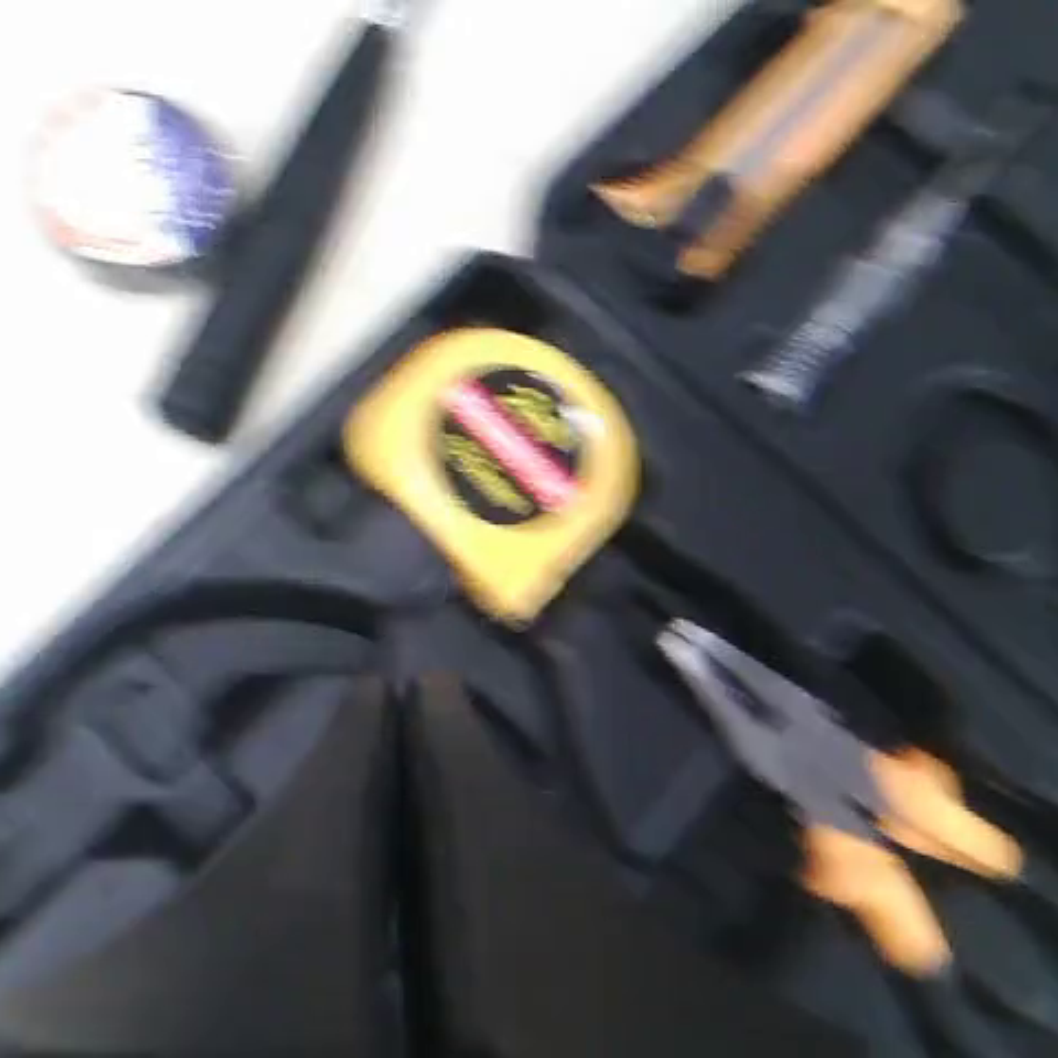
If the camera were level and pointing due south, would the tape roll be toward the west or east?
East

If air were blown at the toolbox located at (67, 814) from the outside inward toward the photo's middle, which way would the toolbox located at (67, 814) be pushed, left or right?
Right

